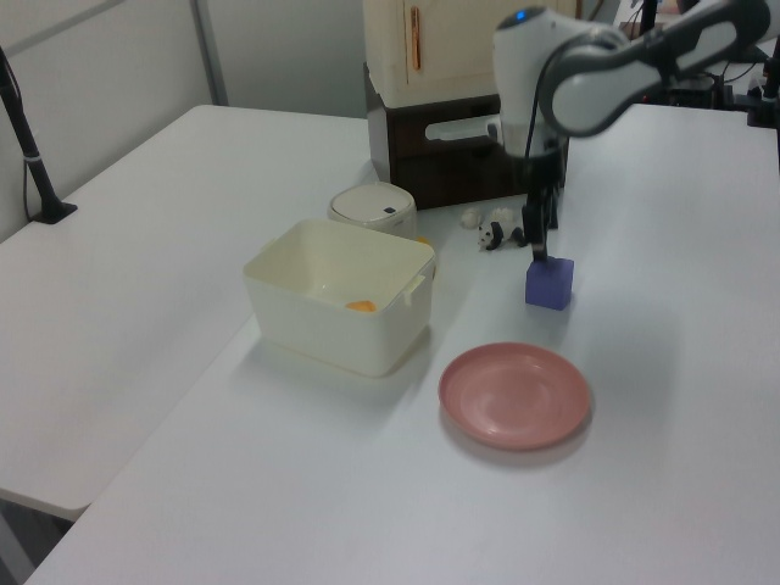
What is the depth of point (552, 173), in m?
1.052
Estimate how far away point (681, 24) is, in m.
0.819
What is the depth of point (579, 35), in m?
0.941
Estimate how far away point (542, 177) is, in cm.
105.2
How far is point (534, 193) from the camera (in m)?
1.068
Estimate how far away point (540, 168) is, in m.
1.044
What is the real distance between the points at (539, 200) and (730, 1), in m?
0.362
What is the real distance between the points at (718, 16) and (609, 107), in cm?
14.4
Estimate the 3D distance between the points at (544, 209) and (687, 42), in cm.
32.5
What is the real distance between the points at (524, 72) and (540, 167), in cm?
14.1
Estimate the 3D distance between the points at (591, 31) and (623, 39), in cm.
4.2
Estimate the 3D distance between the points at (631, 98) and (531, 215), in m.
0.236
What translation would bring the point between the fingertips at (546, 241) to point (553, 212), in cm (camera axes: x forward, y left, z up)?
1.5, -1.5, 4.7
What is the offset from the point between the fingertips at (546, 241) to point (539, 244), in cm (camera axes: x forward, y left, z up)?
-5.4, 2.2, -0.7
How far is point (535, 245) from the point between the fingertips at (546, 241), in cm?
6.3
